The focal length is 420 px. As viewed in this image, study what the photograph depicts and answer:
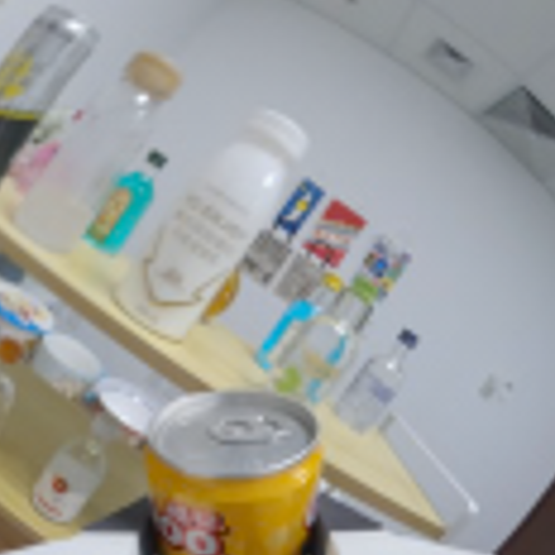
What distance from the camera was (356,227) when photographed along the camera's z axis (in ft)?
6.83

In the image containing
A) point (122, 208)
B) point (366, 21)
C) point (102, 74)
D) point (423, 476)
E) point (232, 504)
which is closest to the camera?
point (232, 504)

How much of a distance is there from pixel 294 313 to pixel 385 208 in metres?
1.87

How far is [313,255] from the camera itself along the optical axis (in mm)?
2069

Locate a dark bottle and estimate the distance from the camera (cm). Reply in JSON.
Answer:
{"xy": [21, 98], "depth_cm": 22.6}

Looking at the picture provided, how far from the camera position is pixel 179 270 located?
8.98 inches

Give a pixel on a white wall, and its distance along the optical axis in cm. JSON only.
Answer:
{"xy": [480, 284], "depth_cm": 213.2}

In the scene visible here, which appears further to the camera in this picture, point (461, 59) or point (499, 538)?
point (499, 538)

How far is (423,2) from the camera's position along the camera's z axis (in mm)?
1530

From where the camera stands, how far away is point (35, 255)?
21.1 centimetres

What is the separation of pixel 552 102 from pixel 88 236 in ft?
6.86

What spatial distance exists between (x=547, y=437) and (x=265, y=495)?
9.708 ft

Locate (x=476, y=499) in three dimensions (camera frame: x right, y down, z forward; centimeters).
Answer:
(131.0, 137.3, 215.6)

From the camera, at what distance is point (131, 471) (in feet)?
1.20

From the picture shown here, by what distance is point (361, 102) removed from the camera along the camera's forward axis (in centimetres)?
208.5

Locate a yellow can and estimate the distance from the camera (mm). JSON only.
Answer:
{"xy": [236, 519], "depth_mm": 85}

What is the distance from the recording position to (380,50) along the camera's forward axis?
82.40 inches

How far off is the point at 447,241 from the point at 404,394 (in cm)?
84.2

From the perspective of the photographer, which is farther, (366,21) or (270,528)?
(366,21)

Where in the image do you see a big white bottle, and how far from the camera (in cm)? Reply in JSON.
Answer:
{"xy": [222, 222], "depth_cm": 22.9}

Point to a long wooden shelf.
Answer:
[217,361]

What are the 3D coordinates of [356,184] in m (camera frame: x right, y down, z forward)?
(0.410, -0.476, 2.082)
